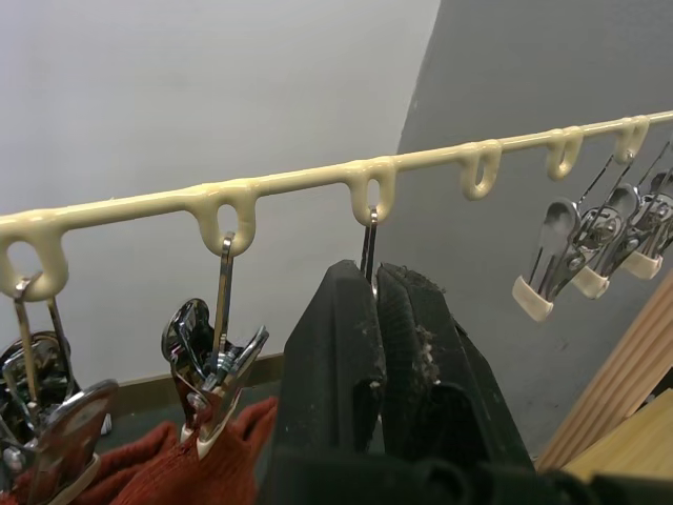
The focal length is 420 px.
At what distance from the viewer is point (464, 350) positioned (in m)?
0.071

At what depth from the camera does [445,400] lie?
0.210 feet

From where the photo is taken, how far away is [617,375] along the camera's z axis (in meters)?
0.430

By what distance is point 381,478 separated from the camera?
52 millimetres

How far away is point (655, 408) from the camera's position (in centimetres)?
38.6

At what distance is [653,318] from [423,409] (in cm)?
50.6

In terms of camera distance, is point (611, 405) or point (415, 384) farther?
point (611, 405)

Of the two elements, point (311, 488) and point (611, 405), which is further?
point (611, 405)

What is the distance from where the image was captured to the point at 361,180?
112 millimetres

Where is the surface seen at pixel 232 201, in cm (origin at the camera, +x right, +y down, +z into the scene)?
(-2.6, -1.3, 10.3)

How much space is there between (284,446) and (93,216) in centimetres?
7.2

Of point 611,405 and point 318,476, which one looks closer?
point 318,476

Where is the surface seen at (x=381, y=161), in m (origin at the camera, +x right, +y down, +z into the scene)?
(0.013, -0.026, 0.115)

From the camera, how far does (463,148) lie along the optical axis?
124mm

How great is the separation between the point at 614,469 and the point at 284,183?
377 millimetres

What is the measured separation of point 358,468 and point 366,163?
80 mm

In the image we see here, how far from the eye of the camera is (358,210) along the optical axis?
119mm

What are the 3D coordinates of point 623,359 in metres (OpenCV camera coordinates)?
(0.309, 0.112, 0.435)

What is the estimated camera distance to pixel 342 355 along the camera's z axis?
0.067 metres

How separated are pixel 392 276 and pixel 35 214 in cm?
8.1
